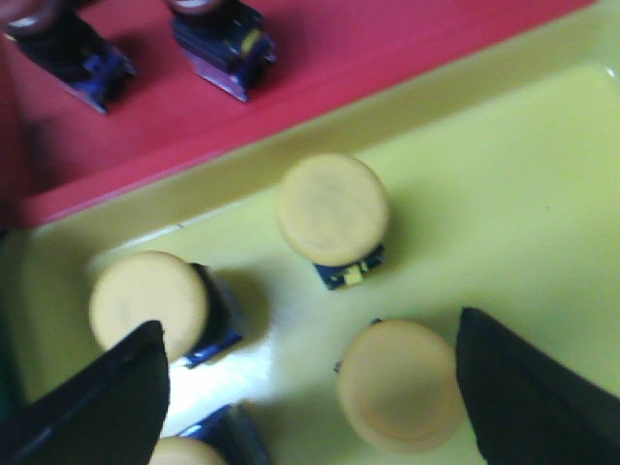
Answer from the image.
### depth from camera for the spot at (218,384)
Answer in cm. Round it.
22

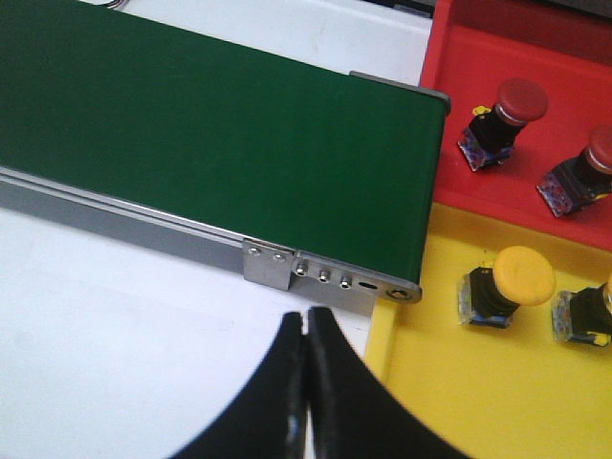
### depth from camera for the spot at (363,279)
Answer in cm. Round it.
28

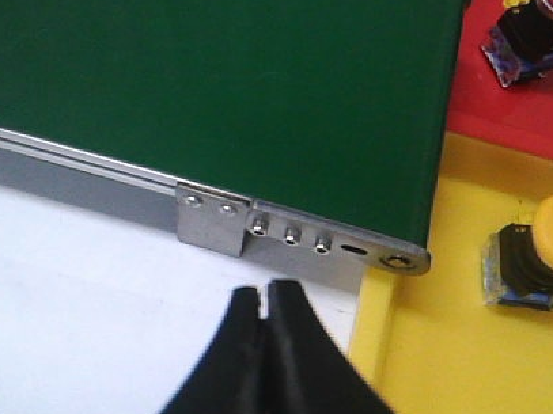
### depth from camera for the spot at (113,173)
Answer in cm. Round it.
29

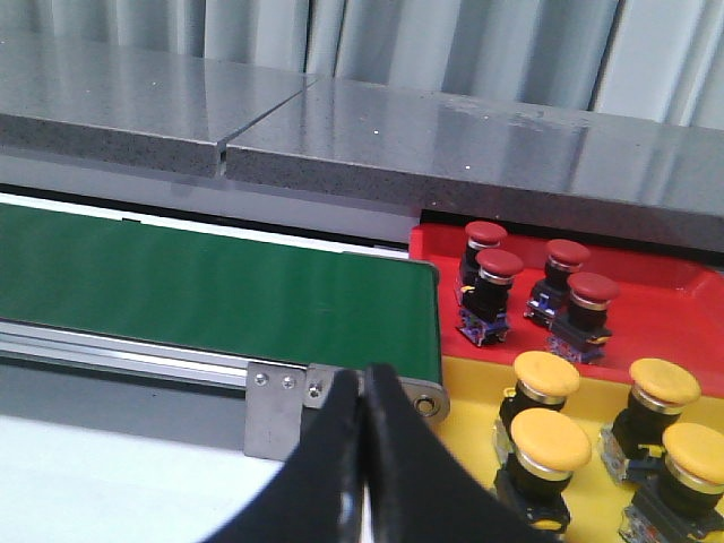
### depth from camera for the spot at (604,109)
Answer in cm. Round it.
116

